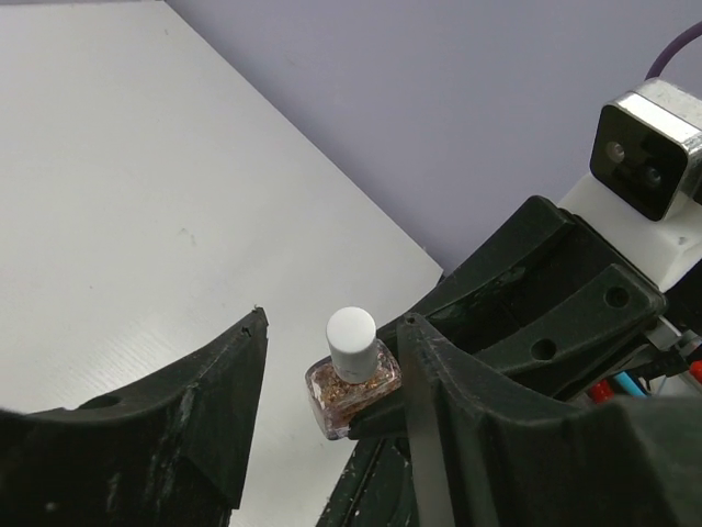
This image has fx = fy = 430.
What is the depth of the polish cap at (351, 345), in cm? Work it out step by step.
Actual size ≈ 1.4 cm
Endpoints: (329, 347), (375, 343)
Size in pixels = sqrt((375 - 329)^2 + (347 - 343)^2) = 46 px
Depth = focal length * actual size / size in pixels = 430 * 1.4 / 46 = 13.1 cm
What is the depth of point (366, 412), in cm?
16.3
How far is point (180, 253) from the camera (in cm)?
50.5
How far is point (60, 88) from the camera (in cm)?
53.1
